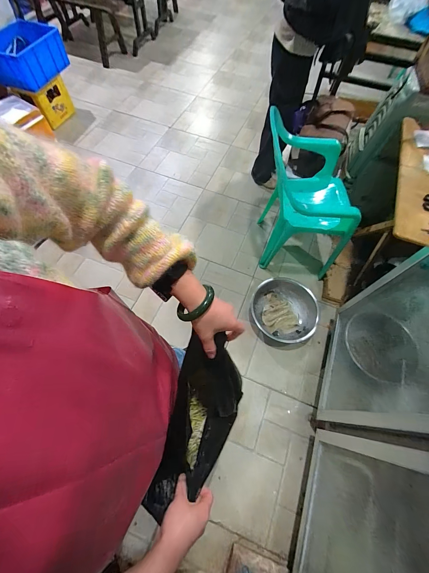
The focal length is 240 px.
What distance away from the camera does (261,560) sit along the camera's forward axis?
3.149 ft

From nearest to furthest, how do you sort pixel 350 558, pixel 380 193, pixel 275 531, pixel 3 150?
1. pixel 3 150
2. pixel 350 558
3. pixel 275 531
4. pixel 380 193

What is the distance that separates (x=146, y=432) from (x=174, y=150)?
7.697ft

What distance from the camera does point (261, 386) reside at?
129.3 centimetres

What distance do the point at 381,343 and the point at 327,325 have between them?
28.9cm

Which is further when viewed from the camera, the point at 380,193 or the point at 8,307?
the point at 380,193

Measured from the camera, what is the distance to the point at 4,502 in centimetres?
13.8

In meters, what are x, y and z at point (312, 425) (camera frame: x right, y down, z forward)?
(0.489, 0.689, 1.204)

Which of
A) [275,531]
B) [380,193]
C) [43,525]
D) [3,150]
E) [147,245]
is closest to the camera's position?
[43,525]

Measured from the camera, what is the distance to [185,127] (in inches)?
92.91

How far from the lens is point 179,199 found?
1896 millimetres

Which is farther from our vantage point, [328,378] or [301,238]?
[301,238]

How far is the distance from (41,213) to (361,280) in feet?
5.73

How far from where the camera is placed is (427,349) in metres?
1.24

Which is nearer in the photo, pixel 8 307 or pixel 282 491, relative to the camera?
pixel 8 307

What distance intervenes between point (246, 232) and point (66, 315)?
166.6 centimetres

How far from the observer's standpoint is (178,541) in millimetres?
360

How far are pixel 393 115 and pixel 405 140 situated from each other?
14.92 inches

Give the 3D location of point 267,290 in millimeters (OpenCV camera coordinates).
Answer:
(325, 27, 1489)

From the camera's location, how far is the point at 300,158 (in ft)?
5.22

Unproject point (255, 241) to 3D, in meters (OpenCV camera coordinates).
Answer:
(0.293, -0.321, 1.728)

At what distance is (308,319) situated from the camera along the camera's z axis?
1379 mm

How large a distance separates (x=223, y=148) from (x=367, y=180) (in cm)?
123.9
